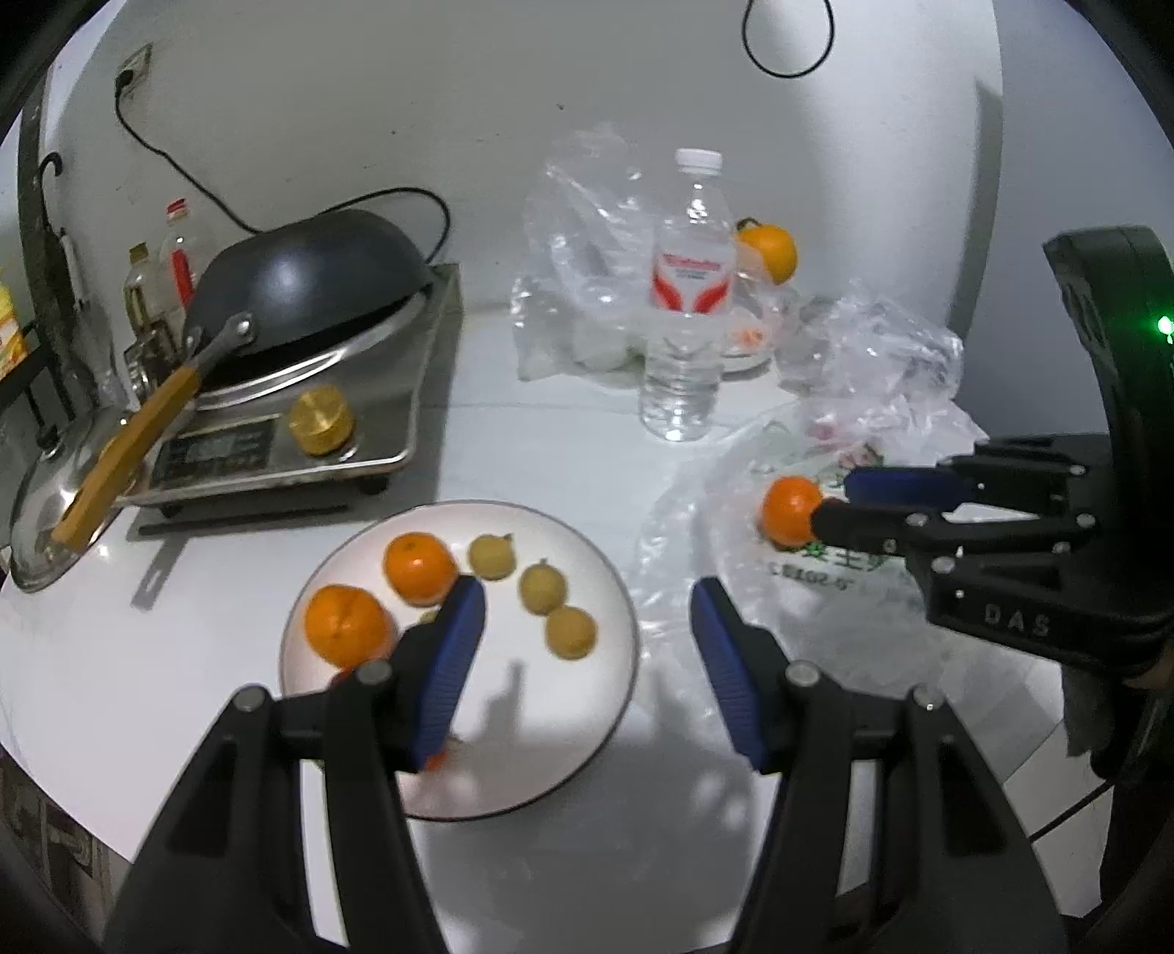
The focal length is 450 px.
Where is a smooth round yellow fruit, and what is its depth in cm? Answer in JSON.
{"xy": [572, 634], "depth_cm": 19.9}
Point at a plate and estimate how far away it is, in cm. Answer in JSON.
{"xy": [532, 720], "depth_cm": 18.3}
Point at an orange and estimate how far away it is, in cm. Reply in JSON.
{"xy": [422, 571], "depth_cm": 21.6}
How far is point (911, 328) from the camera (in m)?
0.279
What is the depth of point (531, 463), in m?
0.341
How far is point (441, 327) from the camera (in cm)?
56.6
